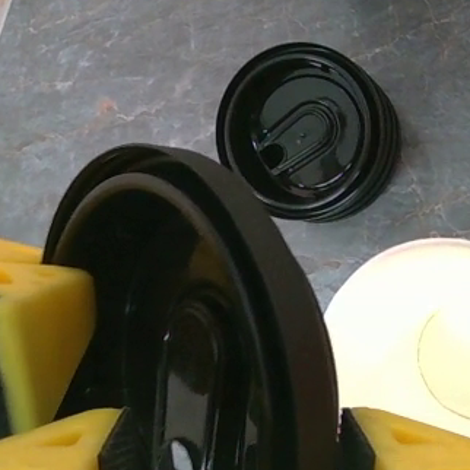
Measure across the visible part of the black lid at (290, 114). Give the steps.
Physical span: about 9.7 cm
Opposite edges: (244, 66), (373, 199)
Span in pixels = sqrt((373 - 244)^2 + (199 - 66)^2) = 185 px
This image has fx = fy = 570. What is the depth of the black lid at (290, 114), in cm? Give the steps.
Distance from the camera = focal length * physical span / span in pixels = 570 * 9.7 / 185 = 29.9 cm
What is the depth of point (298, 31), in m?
0.372
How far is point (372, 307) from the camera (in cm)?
22.0
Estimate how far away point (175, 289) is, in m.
0.131
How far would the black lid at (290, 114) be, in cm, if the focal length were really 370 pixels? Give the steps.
Distance from the camera = focal length * physical span / span in pixels = 370 * 9.7 / 185 = 19.4 cm
